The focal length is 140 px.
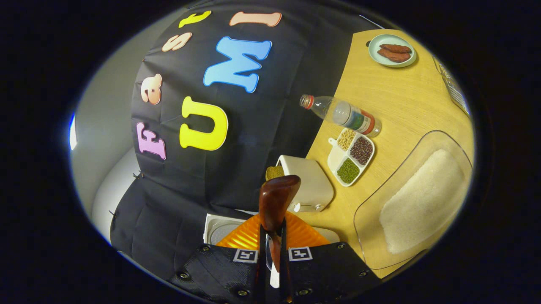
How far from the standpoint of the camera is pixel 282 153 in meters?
0.78

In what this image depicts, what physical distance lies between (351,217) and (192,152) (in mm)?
876

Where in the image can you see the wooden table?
[393, 97]

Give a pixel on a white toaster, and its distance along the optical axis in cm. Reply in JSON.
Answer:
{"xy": [308, 186], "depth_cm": 36.4}

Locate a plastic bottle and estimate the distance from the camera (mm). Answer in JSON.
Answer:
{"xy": [342, 116], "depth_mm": 239}

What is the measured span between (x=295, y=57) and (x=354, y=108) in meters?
0.48

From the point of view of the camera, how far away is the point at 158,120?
0.63 m

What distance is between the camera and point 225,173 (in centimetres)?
83.0

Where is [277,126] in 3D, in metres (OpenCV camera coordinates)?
(0.032, -0.164, 0.695)

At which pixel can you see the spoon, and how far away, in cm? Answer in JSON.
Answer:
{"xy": [277, 198], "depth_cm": 9.0}

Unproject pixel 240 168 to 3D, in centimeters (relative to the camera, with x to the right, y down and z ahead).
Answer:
(-19.4, 9.6, 81.9)

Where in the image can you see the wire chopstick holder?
(454, 91)

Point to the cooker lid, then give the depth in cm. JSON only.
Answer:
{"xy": [223, 228], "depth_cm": 41.6}

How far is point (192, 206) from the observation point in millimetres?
921

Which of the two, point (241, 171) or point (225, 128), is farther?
point (241, 171)

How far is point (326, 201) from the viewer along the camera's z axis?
380 mm

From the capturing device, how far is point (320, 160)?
53.4 cm

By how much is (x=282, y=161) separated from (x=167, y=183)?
1008 millimetres

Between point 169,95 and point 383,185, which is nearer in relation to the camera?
point 383,185

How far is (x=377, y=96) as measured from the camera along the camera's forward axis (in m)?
0.26

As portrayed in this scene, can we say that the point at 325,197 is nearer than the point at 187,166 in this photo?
Yes

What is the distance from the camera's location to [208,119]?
66.2cm

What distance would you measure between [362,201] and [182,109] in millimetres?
925
